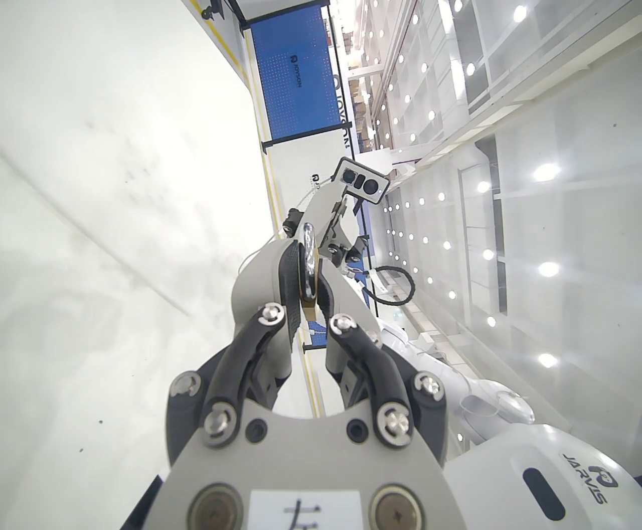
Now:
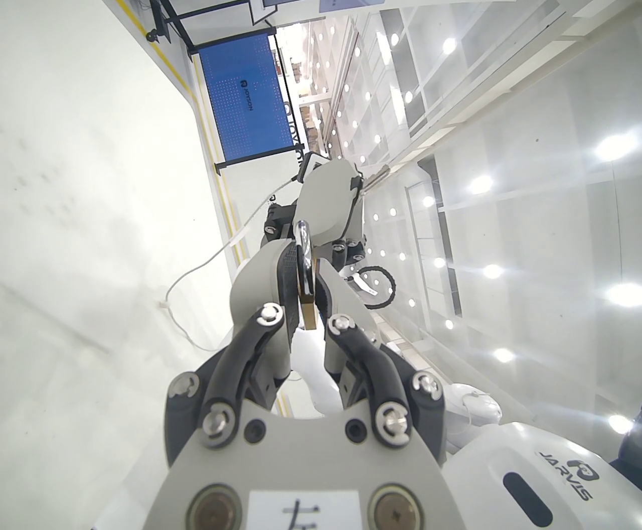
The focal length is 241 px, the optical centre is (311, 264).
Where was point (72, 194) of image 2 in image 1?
[165, 187]
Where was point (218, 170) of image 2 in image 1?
[265, 149]
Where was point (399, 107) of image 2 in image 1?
[459, 80]
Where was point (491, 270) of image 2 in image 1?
[547, 267]
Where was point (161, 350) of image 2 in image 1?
[225, 319]
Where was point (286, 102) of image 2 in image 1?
[335, 75]
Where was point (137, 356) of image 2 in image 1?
[208, 323]
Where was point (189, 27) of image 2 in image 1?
[242, 2]
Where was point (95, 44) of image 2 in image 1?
[174, 44]
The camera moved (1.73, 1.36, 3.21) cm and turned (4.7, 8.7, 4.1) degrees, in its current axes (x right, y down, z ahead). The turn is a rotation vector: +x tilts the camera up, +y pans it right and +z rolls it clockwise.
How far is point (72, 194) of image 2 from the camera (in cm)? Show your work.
Match in image 1: (165, 187)
Lens distortion: too large to triangulate
Depth ≈ 22.3 cm
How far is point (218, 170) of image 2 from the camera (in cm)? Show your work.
Match in image 1: (265, 149)
Lens distortion: small
Without the rotation = (265, 149) rotated by (-4.7, -8.7, -4.1) degrees = (220, 173)
Disparity in y = 173 − 170 = 3 px, too small to triangulate
Depth ≈ 302.0 cm
